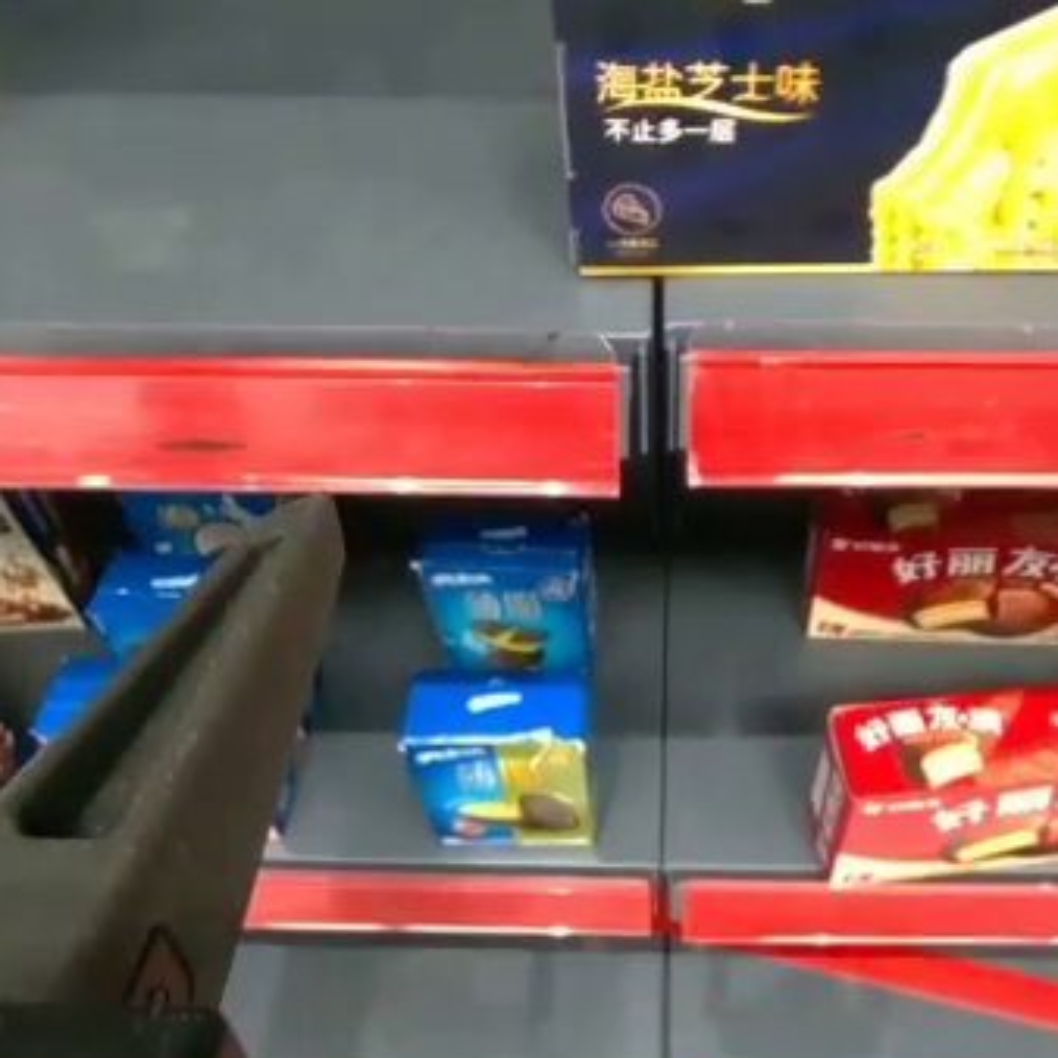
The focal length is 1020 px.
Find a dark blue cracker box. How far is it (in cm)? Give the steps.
Pixel: (496, 730)
Opposite edges: (405, 759), (586, 759)
Size in the image = 586 - 405 = 181 px
True size ≈ 9.7 cm
Distance = focal length * true size / size in the image = 1020 * 9.7 / 181 = 54.7 cm
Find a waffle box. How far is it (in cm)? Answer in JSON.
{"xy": [809, 136], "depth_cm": 27.2}
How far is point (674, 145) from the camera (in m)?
0.275
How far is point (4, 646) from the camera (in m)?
0.726
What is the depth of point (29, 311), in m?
0.302
